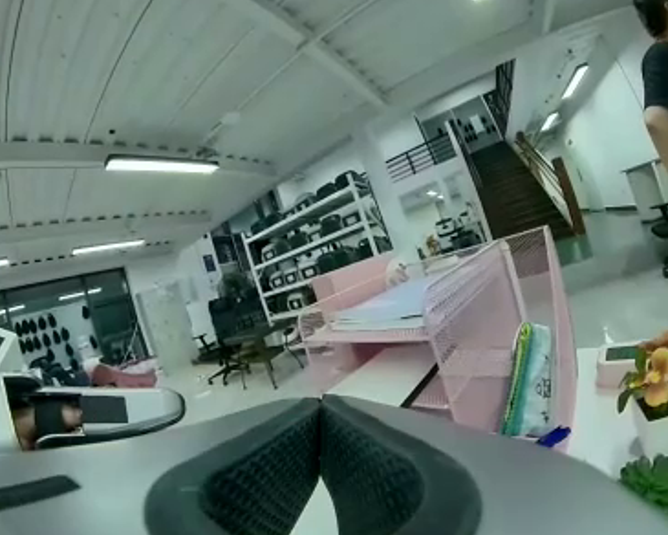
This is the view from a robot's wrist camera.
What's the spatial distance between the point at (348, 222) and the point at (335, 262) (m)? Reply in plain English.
The 3D distance between the point at (348, 222) and the point at (335, 262) comes to 0.501 metres.
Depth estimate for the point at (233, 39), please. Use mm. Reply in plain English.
The range from the camera to the point at (233, 39) is 1594 millimetres.
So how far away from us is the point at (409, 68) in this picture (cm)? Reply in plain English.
The estimated depth of the point at (409, 68) from the camera is 256.0 centimetres.
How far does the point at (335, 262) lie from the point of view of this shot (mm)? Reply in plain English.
The point at (335, 262) has a depth from the camera of 3275 millimetres.
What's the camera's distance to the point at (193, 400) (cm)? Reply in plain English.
In camera coordinates, the point at (193, 400) has a depth of 306.7 centimetres.
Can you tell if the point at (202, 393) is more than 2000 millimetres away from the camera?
yes
